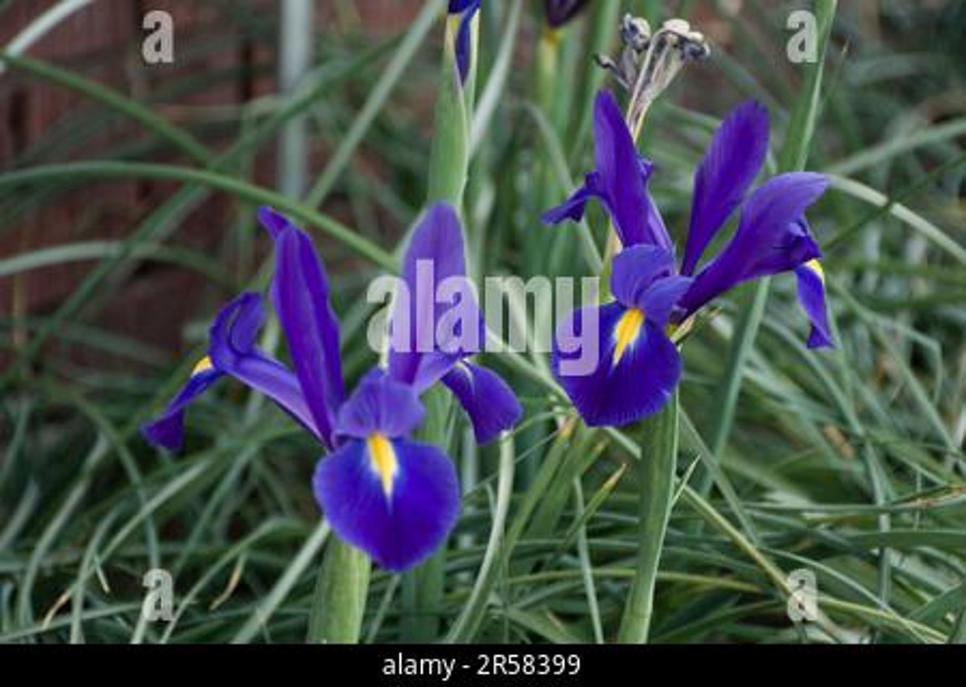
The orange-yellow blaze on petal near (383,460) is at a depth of 647mm.
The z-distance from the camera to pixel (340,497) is 639mm.
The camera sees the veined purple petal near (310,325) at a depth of 683mm.
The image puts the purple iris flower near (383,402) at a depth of 647mm.
